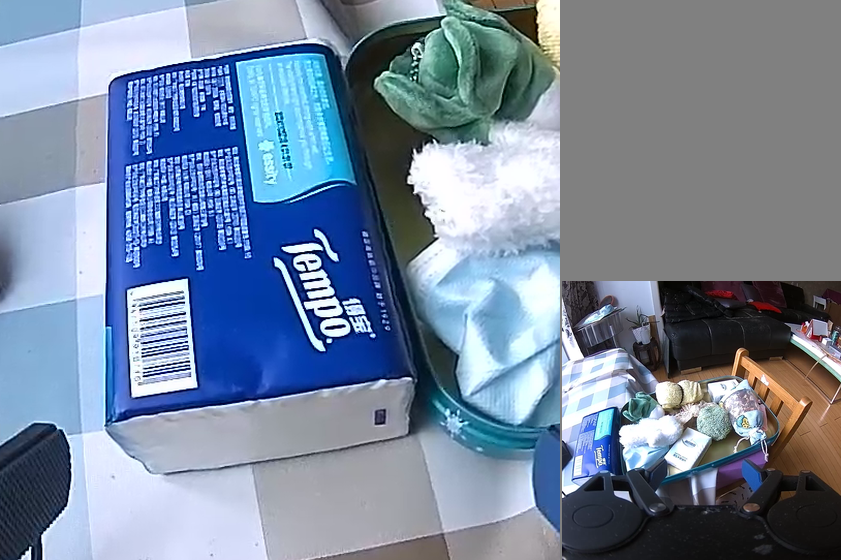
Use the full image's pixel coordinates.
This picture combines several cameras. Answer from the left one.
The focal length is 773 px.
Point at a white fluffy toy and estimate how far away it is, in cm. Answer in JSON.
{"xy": [548, 191], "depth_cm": 25.2}
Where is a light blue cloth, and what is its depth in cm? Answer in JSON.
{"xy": [506, 315], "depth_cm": 24.9}
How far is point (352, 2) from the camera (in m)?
0.553
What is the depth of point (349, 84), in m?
0.325
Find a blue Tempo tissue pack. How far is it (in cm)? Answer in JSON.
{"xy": [248, 253], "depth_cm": 24.8}
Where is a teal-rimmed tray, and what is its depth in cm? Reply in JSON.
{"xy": [506, 431], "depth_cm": 24.1}
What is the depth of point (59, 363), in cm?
29.6
